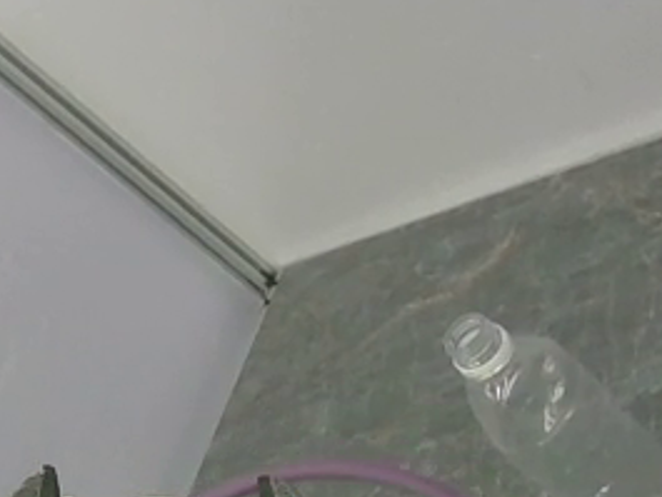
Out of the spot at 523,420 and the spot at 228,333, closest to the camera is the spot at 523,420.
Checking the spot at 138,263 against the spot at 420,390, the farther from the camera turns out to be the spot at 138,263.
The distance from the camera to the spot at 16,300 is 1.00 m.
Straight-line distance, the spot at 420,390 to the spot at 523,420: 0.34 m.
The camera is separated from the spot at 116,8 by 0.97 m.
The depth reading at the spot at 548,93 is 0.90 m.
